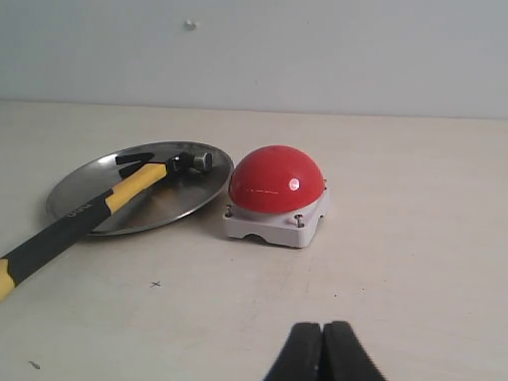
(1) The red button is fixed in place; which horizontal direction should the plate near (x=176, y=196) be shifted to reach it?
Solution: right
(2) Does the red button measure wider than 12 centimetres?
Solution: no
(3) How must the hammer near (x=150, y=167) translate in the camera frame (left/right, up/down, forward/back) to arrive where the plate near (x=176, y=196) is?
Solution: right 1.4 centimetres, then down 2.6 centimetres, then forward 4.2 centimetres
